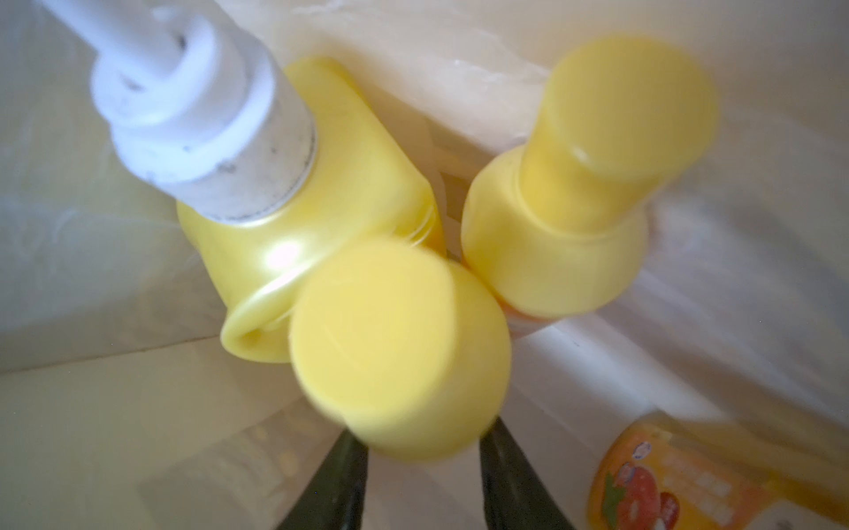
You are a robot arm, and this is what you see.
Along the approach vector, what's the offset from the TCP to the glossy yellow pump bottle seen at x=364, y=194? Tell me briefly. Close to 0.015m.
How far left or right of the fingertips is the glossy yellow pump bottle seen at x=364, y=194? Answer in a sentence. It comes to 0.016m to the left.
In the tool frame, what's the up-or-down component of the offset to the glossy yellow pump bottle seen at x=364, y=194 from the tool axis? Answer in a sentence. That's 0.068m up, gripper frame.
